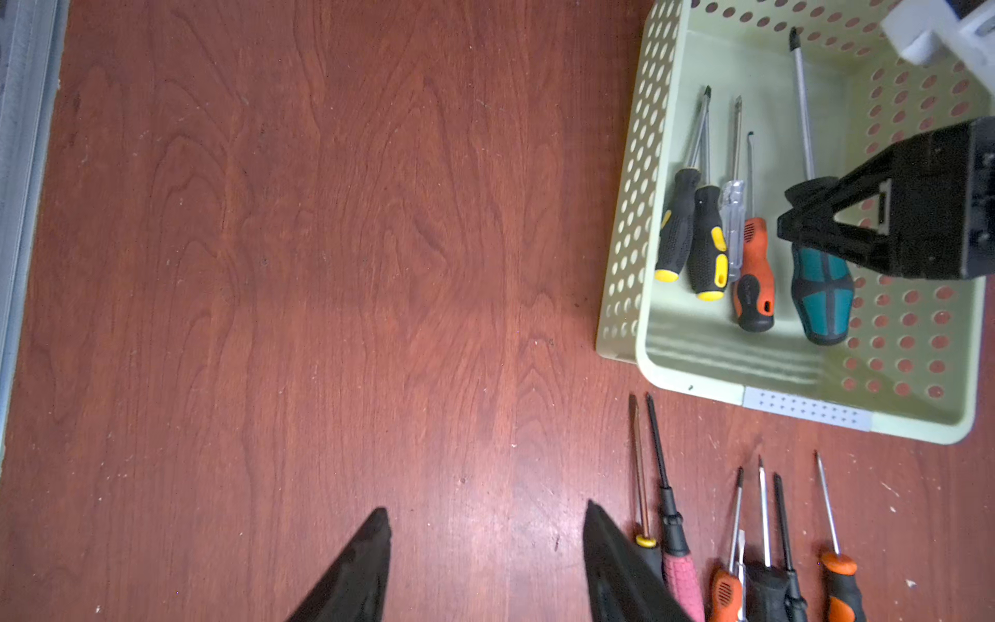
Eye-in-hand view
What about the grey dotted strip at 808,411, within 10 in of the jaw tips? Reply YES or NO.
YES
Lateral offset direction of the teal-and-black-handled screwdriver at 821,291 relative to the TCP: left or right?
right
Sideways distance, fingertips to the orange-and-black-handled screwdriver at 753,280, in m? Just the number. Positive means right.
0.203
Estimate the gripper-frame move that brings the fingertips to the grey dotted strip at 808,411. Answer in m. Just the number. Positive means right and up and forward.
(0.180, -0.047, 0.091)
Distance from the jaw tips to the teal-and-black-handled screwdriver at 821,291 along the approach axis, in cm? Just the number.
17.4
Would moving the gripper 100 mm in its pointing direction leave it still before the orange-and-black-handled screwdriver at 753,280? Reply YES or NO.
YES
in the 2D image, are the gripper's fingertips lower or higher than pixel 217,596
higher
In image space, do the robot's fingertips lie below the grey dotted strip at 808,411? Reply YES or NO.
YES
